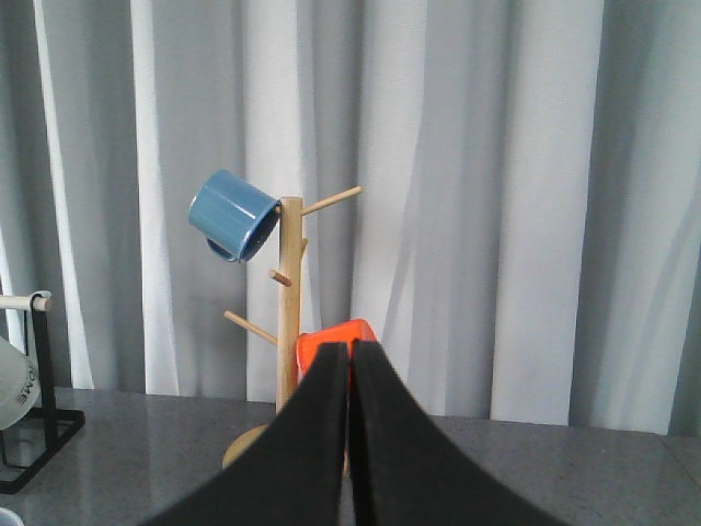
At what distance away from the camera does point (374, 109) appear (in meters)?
0.614

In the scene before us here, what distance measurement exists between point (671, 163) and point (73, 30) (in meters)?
0.688

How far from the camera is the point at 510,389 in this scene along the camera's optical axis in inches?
26.47

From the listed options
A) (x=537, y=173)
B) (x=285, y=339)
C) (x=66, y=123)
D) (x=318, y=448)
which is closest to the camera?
(x=318, y=448)

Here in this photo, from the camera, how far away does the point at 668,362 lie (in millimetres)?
644

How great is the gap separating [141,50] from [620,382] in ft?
2.240

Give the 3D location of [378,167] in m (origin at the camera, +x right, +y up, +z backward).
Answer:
(0.037, 0.096, -0.625)

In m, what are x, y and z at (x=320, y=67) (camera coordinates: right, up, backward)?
(-0.031, 0.212, -0.628)

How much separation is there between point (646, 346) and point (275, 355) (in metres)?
0.451

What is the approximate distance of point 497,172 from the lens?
2.073 ft

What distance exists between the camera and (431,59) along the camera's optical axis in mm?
584

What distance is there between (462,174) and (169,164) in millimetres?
349

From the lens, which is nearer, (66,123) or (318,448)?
(318,448)

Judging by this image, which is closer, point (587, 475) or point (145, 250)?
point (587, 475)

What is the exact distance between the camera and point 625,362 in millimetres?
651

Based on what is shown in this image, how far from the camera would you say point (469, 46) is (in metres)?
0.591

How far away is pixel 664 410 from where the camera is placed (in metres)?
0.666

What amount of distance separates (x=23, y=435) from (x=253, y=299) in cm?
29.3

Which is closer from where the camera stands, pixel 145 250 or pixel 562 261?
pixel 562 261

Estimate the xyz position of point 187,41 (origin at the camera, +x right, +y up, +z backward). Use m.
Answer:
(-0.185, 0.243, -0.631)

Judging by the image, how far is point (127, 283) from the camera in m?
0.719

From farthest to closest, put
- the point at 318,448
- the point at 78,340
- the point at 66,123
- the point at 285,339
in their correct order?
the point at 78,340
the point at 66,123
the point at 285,339
the point at 318,448

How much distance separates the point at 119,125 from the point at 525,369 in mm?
584
